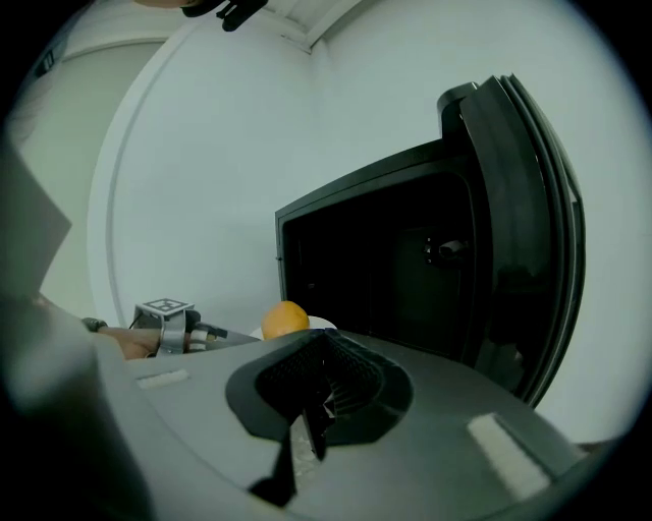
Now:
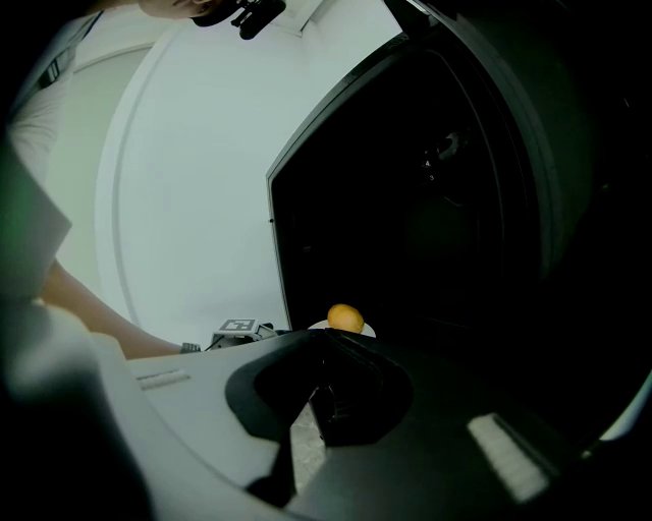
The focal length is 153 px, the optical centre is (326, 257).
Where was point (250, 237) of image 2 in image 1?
[248, 260]
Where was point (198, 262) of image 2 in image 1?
[195, 282]
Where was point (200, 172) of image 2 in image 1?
[201, 191]
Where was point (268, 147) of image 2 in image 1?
[270, 170]
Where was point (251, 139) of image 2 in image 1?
[254, 161]
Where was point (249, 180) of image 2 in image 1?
[250, 203]
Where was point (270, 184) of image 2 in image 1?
[281, 225]
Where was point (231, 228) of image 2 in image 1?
[230, 250]
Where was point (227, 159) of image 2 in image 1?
[230, 179]
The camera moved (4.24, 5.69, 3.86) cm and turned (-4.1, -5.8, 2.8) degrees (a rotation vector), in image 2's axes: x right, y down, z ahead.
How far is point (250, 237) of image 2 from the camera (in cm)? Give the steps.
Same point in image 1: (248, 260)
Lens distortion: small
Corrected for the turn = (248, 260) rotated by (4.1, 5.8, -2.8) degrees = (267, 252)
Shift in x = 267 - 250 = 17 px
Pixels from centre = 267 - 326 = -59 px
Depth = (focal length * move right - pixels from centre * move ahead) / shift = (153 * 4.24 - (-59) * 3.86) / 17 = (648.72 - (-227.74)) / 17 = 876.46 / 17 = 51.6 cm
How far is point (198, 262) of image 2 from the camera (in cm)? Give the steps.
Same point in image 1: (195, 282)
Lens distortion: too large to triangulate
Depth: about 42.9 cm
